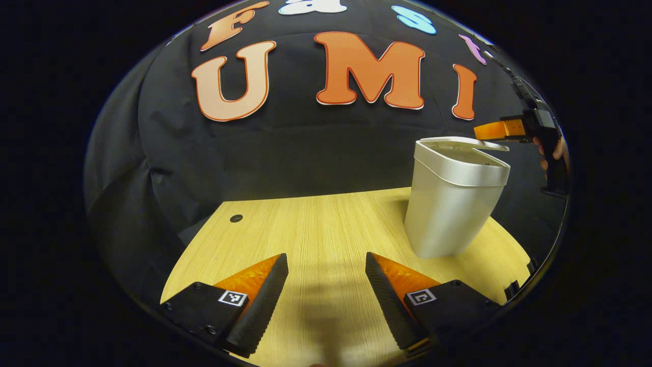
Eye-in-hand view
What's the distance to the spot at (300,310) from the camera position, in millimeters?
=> 208 millimeters.
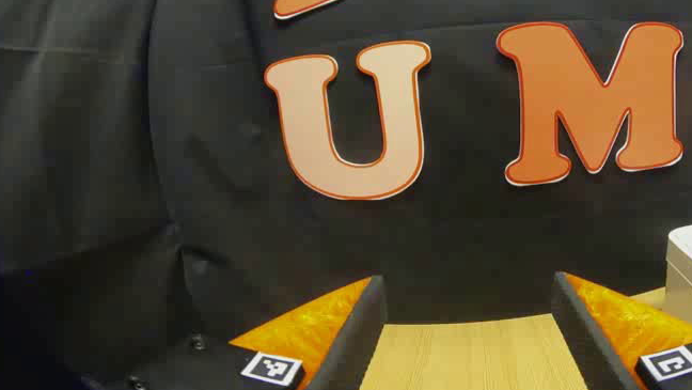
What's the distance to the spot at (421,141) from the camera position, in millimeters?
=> 534 millimeters.
